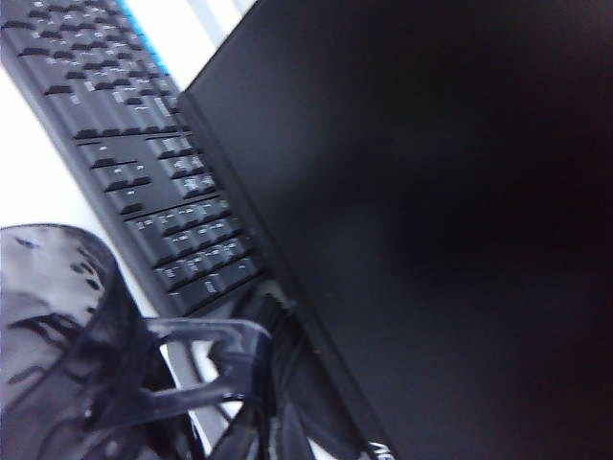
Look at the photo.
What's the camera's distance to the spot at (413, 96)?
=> 21.5cm
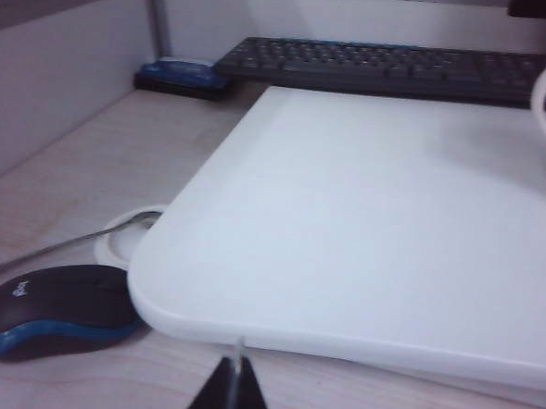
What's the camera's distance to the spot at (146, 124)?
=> 52.2cm
